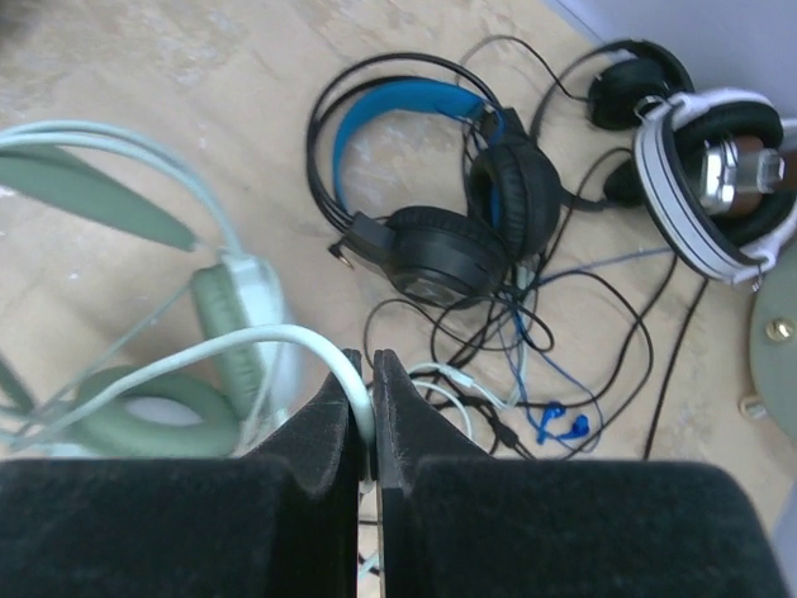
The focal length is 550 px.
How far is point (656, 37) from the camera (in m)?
0.534
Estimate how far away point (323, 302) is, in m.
0.483
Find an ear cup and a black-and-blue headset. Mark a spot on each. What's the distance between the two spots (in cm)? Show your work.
Ear cup: at (112, 432), depth ≈ 30.6 cm
Black-and-blue headset: at (444, 252), depth ≈ 40.9 cm
Offset across the image ≈ 22.7 cm
Depth offset = 40.9 - 30.6 = 10.3 cm
Straight-line distance = √(offset across the image² + depth offset²) = √(22.7² + 10.3²) = 24.9 cm
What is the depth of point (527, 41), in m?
0.541
